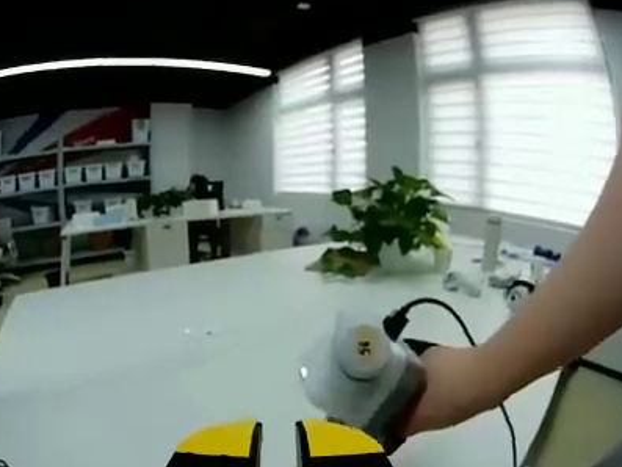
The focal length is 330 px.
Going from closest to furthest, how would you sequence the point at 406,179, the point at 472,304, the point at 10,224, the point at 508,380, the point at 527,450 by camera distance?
the point at 508,380, the point at 527,450, the point at 472,304, the point at 406,179, the point at 10,224

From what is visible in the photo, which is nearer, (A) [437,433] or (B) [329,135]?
(A) [437,433]

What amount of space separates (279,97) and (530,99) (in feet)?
11.712

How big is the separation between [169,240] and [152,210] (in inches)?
22.96

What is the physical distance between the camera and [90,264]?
13.112 ft

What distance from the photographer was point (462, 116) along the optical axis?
250.0 cm

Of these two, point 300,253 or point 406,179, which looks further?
point 300,253

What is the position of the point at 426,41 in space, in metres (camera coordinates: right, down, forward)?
(1.135, -1.845, 2.644)

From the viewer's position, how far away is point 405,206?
1.114 m

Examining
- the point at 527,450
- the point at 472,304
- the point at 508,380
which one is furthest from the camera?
the point at 472,304

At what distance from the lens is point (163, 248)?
2973 mm

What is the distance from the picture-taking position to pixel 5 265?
3121 mm

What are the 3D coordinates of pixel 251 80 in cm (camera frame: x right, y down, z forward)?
(-95.7, -267.5, 526.1)

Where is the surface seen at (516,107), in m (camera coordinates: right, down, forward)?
(1.618, -1.027, 2.104)

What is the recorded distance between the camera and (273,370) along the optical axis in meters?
0.509

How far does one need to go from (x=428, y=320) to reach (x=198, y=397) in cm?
54.2

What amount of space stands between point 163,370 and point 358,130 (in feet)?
11.395

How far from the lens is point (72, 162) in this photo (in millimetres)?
4296

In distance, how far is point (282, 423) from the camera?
379 mm

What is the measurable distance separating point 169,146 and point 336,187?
3237 mm

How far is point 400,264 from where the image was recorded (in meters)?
1.150

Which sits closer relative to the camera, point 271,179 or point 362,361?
point 362,361

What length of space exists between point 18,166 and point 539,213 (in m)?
6.683
